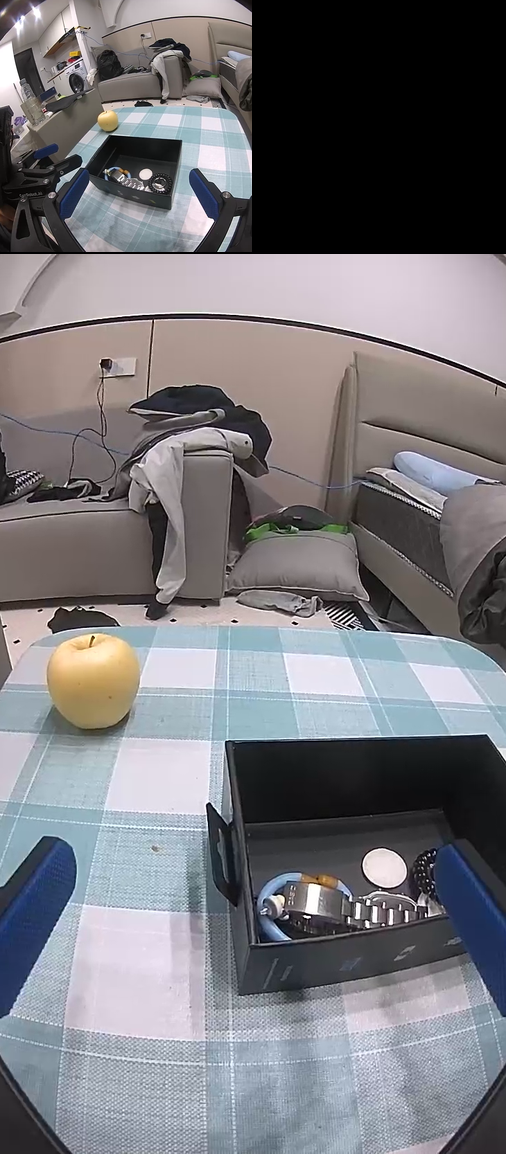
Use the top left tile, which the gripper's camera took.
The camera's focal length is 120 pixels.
Operator: For this image, determine the depth of point (216, 111).
Robot: I'd estimate 14.2 inches.
Operator: Camera distance of point (78, 206)?
Robot: It's 8.7 inches away.
Operator: If I'm looking through this camera, how far away is the yellow apple at (107, 120)?
Robot: That's 16.0 inches.
Operator: What's the depth to point (191, 135)?
Robot: Around 12.1 inches.
Operator: Is point (118, 91) or is point (182, 219) the farther one from the camera?
Robot: It would be point (118, 91).
Operator: Range to point (89, 75)?
Robot: Somewhere near 63.3 inches.
Operator: please estimate depth for point (208, 171)
Robot: Around 7.8 inches.
